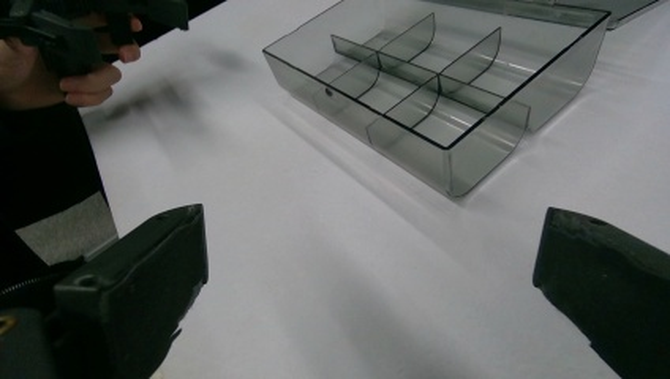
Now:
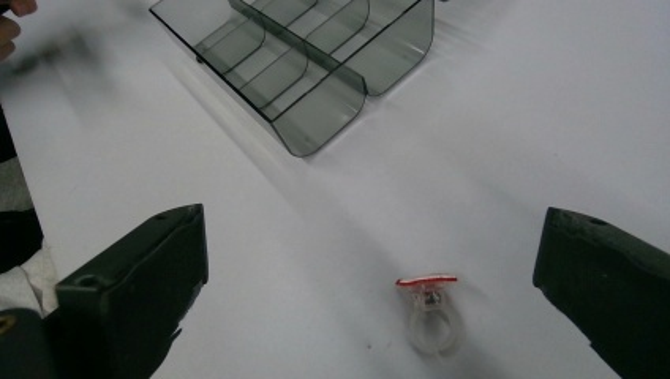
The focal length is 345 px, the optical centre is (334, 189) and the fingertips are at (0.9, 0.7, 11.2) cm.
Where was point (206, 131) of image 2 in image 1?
[322, 170]
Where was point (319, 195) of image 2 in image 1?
[485, 242]
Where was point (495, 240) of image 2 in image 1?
out of view
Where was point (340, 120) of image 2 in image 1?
[497, 158]
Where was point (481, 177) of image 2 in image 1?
out of view
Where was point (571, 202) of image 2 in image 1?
out of view
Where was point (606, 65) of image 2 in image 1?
out of view
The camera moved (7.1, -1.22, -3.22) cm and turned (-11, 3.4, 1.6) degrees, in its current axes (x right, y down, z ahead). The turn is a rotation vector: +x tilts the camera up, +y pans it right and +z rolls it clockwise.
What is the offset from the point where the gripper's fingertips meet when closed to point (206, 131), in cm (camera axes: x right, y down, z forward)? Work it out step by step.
Same point in image 1: (322, 170)
Lens distortion: small
Without the rotation = (322, 170) rotated by (11, -3.4, -1.6) degrees = (299, 102)
Parallax in x = 299 − 206 = 93 px
Pixels from centre = 299 − 334 = -35 px
Depth = (focal length × move right − pixels from centre × move ahead) / parallax = (345 × 7.1 − (-35) × (-3.22)) / 93 = (2449.5 − 112.7) / 93 = 2336.8 / 93 = 25.1 cm
Right of the camera = (x − centre x) × depth / focal length = (206 − 334) × 25.1 / 345 = -9.3 cm
Down from the camera = (y − centre y) × depth / focal length = (131 − 189) × 25.1 / 345 = -4.2 cm
From the fingertips = (right, down, depth) − fingertips = (-9.3, -4.2, 25.1) − (0.9, 0.7, 11.2) = (-10.2, -4.9, 13.9) cm
Would the fingertips close on that exact spot? no
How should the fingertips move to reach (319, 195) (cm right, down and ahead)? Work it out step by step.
Same point in image 1: (485, 242)
Lens distortion: small
Without the rotation = (485, 242) rotated by (11, -3.4, -1.6) degrees = (460, 171)
Parallax in x = 460 − 319 = 141 px
Pixels from centre = 460 − 334 = 126 px
Depth = (focal length × move right − pixels from centre × move ahead) / parallax = (345 × 7.1 − 126 × (-3.22)) / 141 = (2449.5 − (-405.72)) / 141 = 2855.22 / 141 = 20.2 cm
Right of the camera = (x − centre x) × depth / focal length = (319 − 334) × 20.2 / 345 = -0.9 cm
Down from the camera = (y − centre y) × depth / focal length = (195 − 189) × 20.2 / 345 = 0.4 cm
From the fingertips = (right, down, depth) − fingertips = (-0.9, 0.4, 20.2) − (0.9, 0.7, 11.2) = (-1.8, -0.3, 9.0) cm
Would the fingertips close on that exact spot? no
